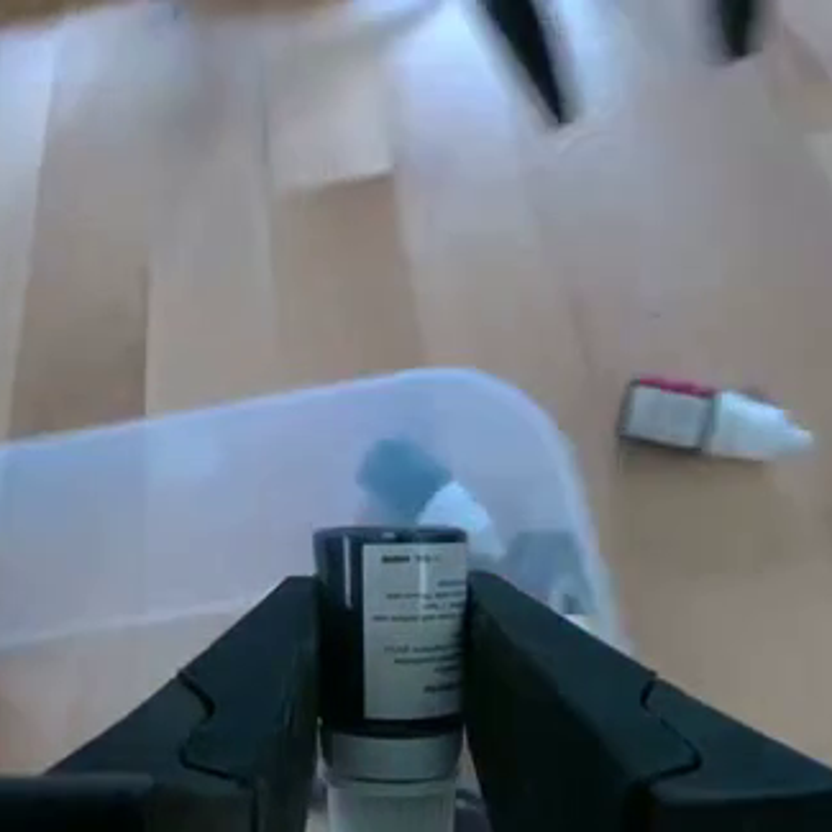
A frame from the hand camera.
width of the tiny bottle at (679, 413) (centimetres)? Reply in plain English.
The breadth of the tiny bottle at (679, 413) is about 1.8 cm.
real length of the tiny bottle at (679, 413) (centimetres)? Reply in plain English.
Along its longest axis, the tiny bottle at (679, 413) measures 5.2 cm.
How far does the camera sit from the tiny bottle at (679, 413) (centimetres)? Reply in plain English.
The depth of the tiny bottle at (679, 413) is 22.7 cm.
